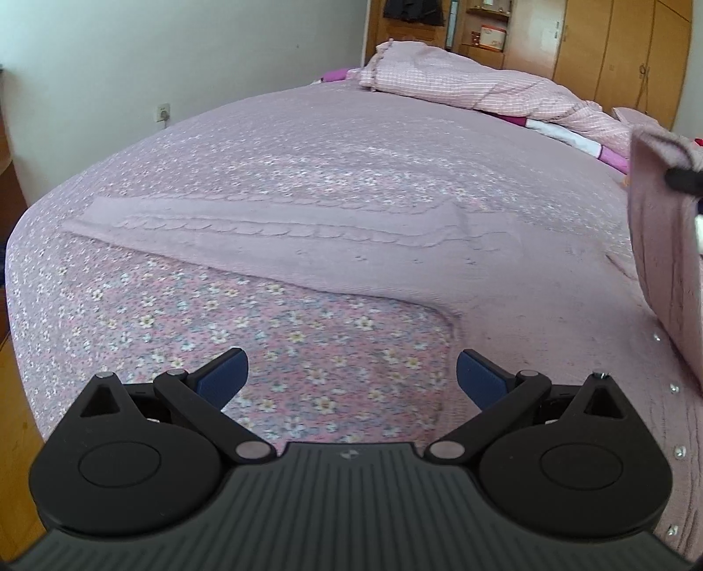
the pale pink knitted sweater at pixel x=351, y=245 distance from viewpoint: 0.281 m
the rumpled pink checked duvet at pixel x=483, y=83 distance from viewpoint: 0.828 m
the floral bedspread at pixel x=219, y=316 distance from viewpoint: 0.209 m
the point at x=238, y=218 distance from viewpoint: 0.297 m
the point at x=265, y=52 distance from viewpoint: 1.730 m
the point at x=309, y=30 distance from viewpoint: 1.986 m
